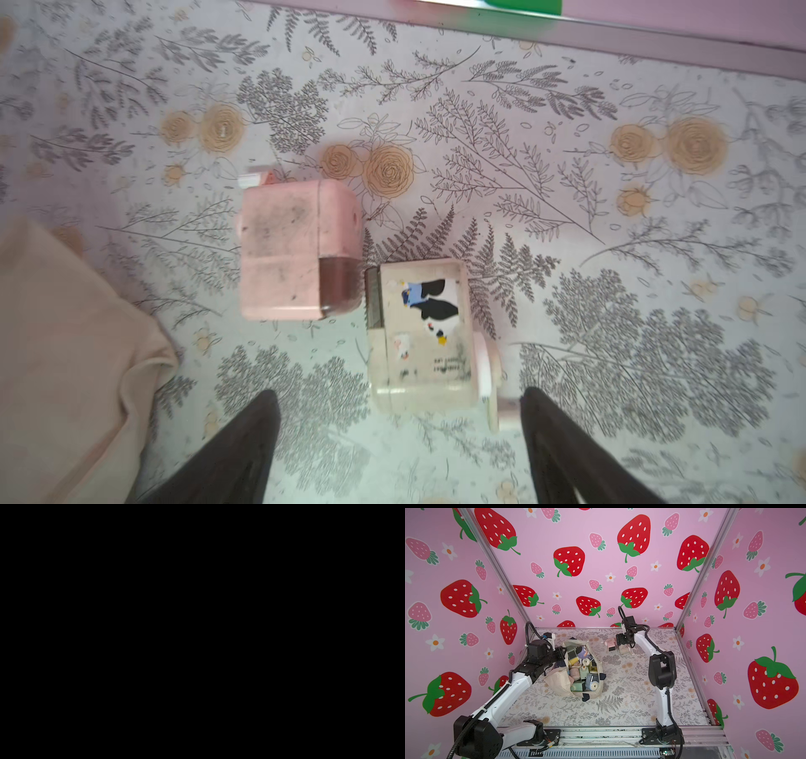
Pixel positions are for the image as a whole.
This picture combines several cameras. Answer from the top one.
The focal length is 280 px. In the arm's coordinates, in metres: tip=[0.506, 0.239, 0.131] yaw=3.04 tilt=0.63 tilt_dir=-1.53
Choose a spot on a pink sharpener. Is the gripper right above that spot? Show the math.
Pink sharpener: at (297, 252)
Where the gripper would land: (410, 364)
Offset right in the image ≈ -0.066 m
Offset up in the image ≈ 0.058 m
Image right, in the arm's axes = (cos(yaw), sin(yaw)) = (cos(3.04), sin(3.04)) = (-0.995, 0.101)
Image up, in the arm's axes = (-sin(yaw), cos(yaw)) = (-0.101, -0.995)
Move = offset right · image right + offset up · image up = -0.066 · (-0.995, 0.101) + 0.058 · (-0.101, -0.995) = (0.060, -0.064) m
New position = tip + move = (0.506, 0.239) + (0.060, -0.064) = (0.566, 0.175) m
Length of the move = √(0.060² + (-0.064)²) = 0.088 m
Lined up (within 0.02 m)? 0.088 ≥ 0.02, so no
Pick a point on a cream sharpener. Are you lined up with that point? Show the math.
Cream sharpener: at (418, 337)
Where the gripper would land: (410, 364)
Offset right in the image ≈ 0.004 m
Offset up in the image ≈ 0.014 m
Image right, in the arm's axes = (cos(yaw), sin(yaw)) = (cos(3.04), sin(3.04)) = (-0.995, 0.101)
Image up, in the arm's axes = (-sin(yaw), cos(yaw)) = (-0.101, -0.995)
Move = offset right · image right + offset up · image up = 0.004 · (-0.995, 0.101) + 0.014 · (-0.101, -0.995) = (-0.005, -0.014) m
New position = tip + move = (0.506, 0.239) + (-0.005, -0.014) = (0.501, 0.225) m
Length of the move = √((-0.005)² + (-0.014)²) = 0.015 m
Lined up (within 0.02 m)? 0.015 < 0.02, so yes
